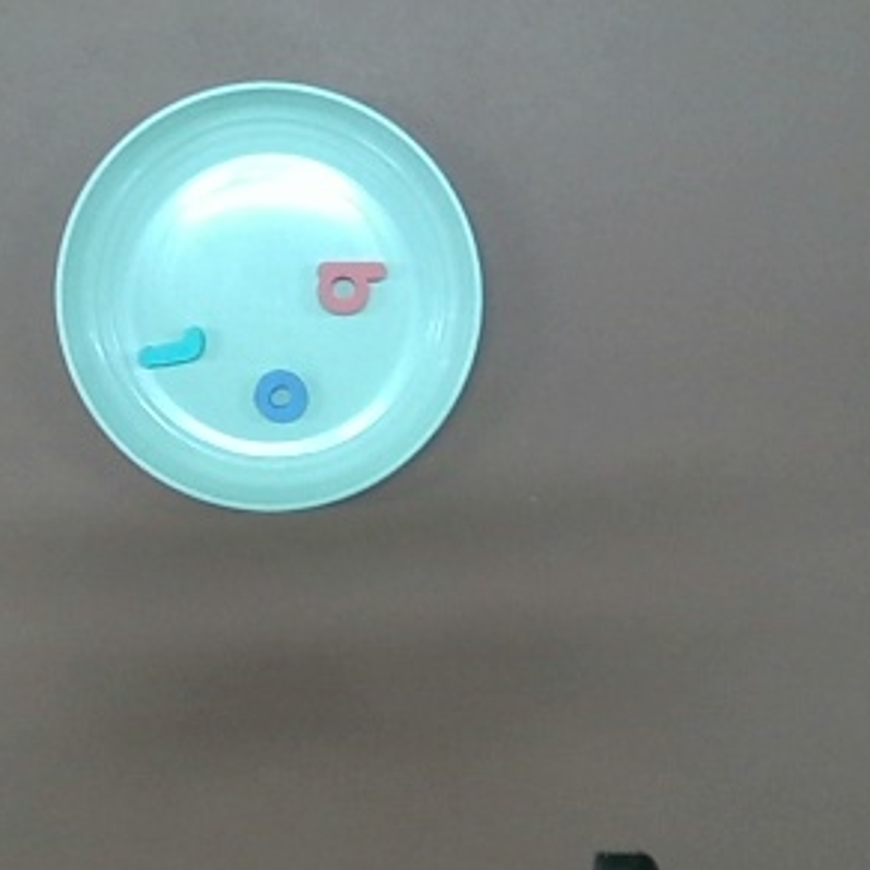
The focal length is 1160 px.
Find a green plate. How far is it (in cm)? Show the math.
Position in the image: (230, 207)
Edges: (55, 296), (484, 296)
Size in the image = 484 - 55 = 429 px
Real size: about 19.9 cm
Distance from the camera = focal length * real size / size in the image = 1160 * 19.9 / 429 = 53.8 cm
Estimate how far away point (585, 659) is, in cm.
58.7
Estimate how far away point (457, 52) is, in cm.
54.0
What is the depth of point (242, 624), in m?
0.585
